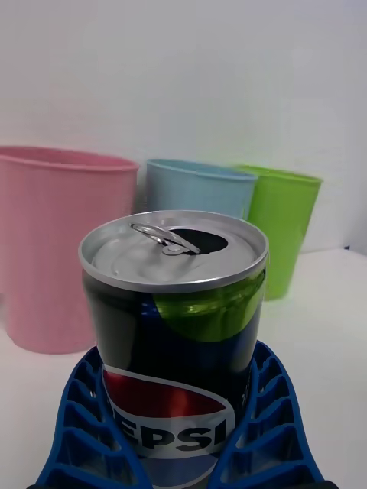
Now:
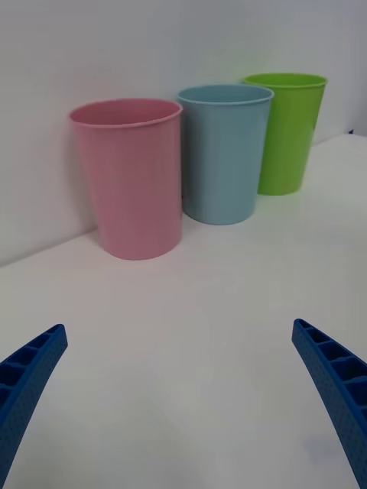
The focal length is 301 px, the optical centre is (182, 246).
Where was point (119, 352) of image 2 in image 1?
out of view
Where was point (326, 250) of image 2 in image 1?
[308, 390]
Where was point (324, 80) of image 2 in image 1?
[320, 180]
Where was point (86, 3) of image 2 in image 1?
[57, 43]
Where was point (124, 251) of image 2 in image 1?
[24, 335]
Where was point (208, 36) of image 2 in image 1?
[197, 113]
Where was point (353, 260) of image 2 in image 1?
[347, 415]
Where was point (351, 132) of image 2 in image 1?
[347, 248]
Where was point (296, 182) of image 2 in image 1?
[280, 289]
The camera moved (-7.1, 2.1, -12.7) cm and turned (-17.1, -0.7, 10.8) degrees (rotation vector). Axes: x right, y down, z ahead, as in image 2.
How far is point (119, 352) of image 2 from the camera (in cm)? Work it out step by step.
Match in image 1: out of view, so can't triangulate
Estimated depth ≈ 36.8 cm
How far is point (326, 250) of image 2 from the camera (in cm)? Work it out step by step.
Match in image 1: (308, 390)
Lens distortion: small
Corrected for the turn = (308, 390) rotated by (17.1, 0.7, -10.8) degrees = (317, 268)
Parallax in y = 268 - 250 = 18 px
Pixels from centre = 268 - 246 = 22 px
Depth = (focal length · move down - pixels from centre · move ahead) / parallax = (301 · 2.1 - 22 · (-12.7)) / 18 = (632.1 - (-279.4)) / 18 = 911.5 / 18 = 50.6 cm
